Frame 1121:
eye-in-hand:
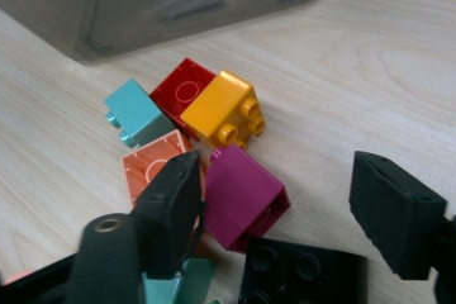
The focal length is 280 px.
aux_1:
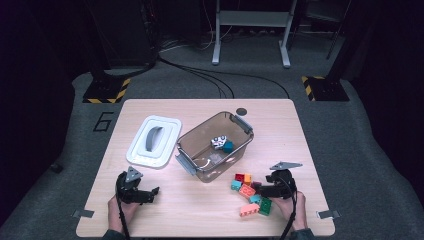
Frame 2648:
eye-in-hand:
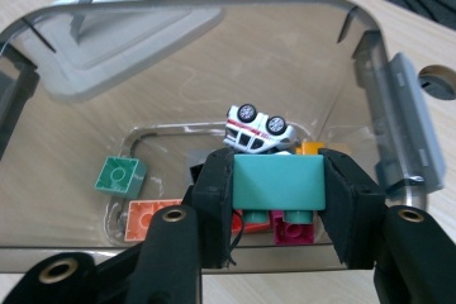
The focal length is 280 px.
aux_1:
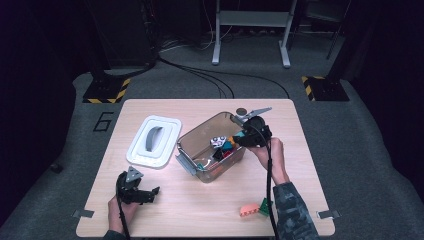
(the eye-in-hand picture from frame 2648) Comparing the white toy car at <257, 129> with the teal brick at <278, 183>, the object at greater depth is the white toy car.
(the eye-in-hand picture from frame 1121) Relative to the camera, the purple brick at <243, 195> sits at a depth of 0.095 metres.
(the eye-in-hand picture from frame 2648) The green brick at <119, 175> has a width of 0.036 metres.
